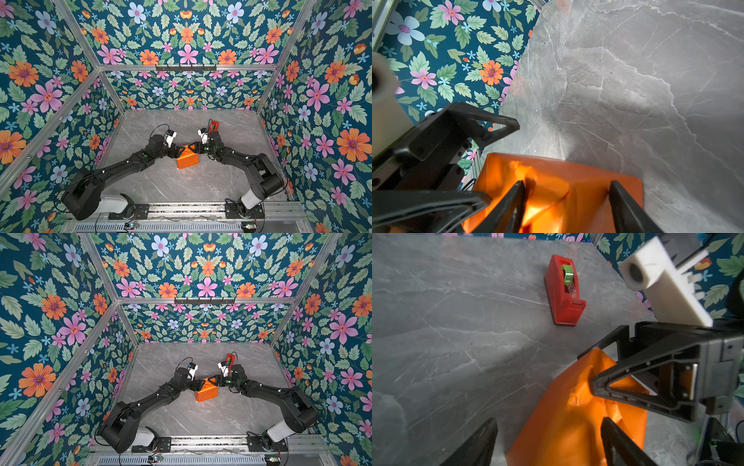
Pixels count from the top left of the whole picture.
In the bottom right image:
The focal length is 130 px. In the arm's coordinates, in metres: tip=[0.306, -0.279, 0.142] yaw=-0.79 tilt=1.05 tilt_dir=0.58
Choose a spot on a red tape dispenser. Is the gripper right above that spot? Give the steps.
Red tape dispenser: pixel (563, 293)
Going straight down, the gripper lands at: (546, 426)
Error right in the picture ≈ 0.057 m
Error up in the picture ≈ 0.248 m
Picture right, in the arm's axes = (cos(yaw), sin(yaw)) = (cos(-0.79), sin(-0.79)) = (0.704, -0.710)
Picture up, in the arm's axes = (-sin(yaw), cos(yaw)) = (0.710, 0.704)
Move = error right × picture right + error up × picture up = 0.057 × (0.704, -0.710) + 0.248 × (0.710, 0.704) = (0.216, 0.134) m
Goal = tip + move = (0.306, -0.279) + (0.216, 0.134) = (0.522, -0.145) m
Distance to move = √(0.216² + 0.134²) = 0.254 m
Lined up (within 0.02 m)? 0.254 ≥ 0.02, so no
